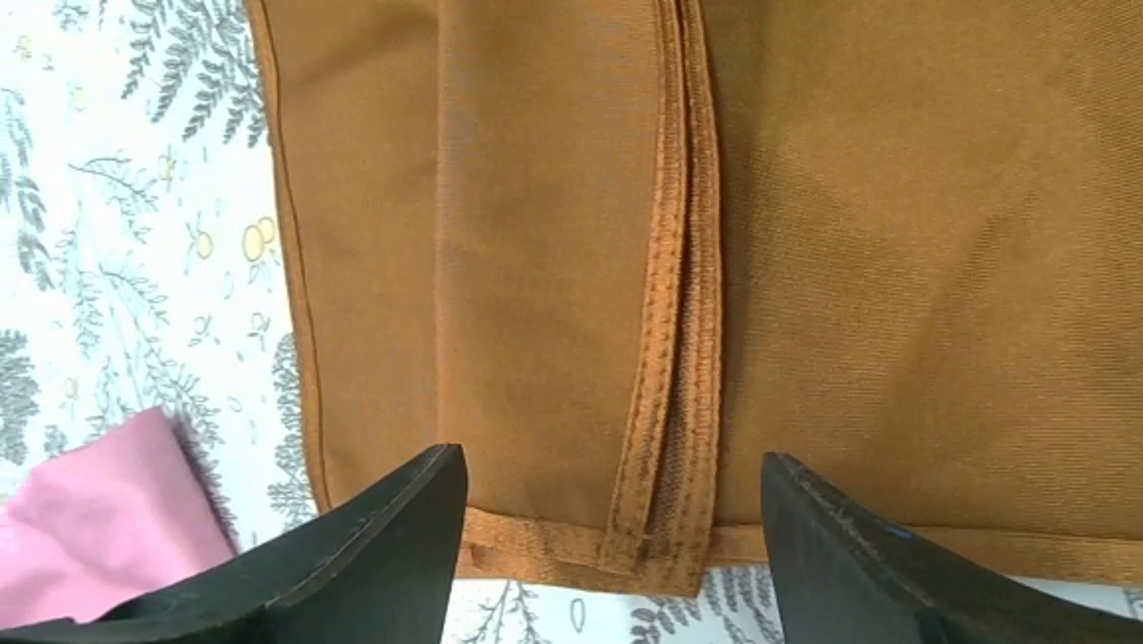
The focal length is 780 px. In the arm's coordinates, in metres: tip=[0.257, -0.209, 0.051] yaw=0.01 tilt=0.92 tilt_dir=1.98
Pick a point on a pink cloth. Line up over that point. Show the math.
Pink cloth: at (107, 524)
Going straight down, the gripper lands at: (661, 449)
Gap right in the image ≈ -0.186 m
Gap up in the image ≈ -0.036 m
Image right, in the arm's axes = (cos(yaw), sin(yaw)) = (cos(0.01), sin(0.01)) = (1.000, 0.010)
Image up, in the arm's axes = (-sin(yaw), cos(yaw)) = (-0.010, 1.000)
Move = gap right · image right + gap up · image up = -0.186 · (1.000, 0.010) + (-0.036) · (-0.010, 1.000) = (-0.186, -0.038) m
New position = tip + move = (0.257, -0.209) + (-0.186, -0.038) = (0.071, -0.247) m
Distance to move = √((-0.186)² + (-0.038)²) = 0.190 m
Lined up already (within 0.02 m)? 0.190 ≥ 0.02, so no
